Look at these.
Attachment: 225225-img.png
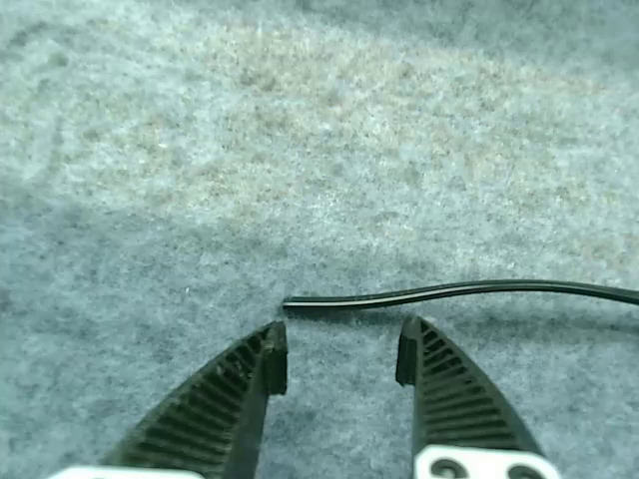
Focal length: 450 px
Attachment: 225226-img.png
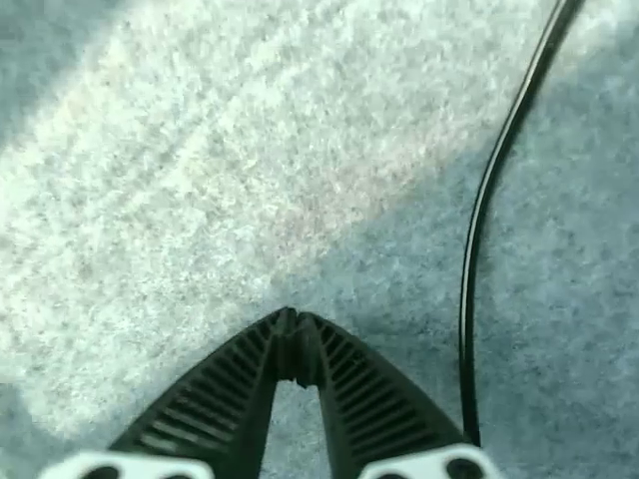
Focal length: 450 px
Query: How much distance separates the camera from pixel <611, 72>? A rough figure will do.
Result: approximately 12 cm
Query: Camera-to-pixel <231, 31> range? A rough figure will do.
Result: approximately 12 cm
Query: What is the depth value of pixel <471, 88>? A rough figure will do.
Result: approximately 12 cm
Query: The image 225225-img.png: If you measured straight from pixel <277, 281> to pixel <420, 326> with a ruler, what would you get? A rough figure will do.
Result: approximately 5 cm
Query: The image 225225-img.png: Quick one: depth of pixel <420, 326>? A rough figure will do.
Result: approximately 12 cm
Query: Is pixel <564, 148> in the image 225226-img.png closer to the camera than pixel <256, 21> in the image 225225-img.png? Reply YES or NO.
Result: YES
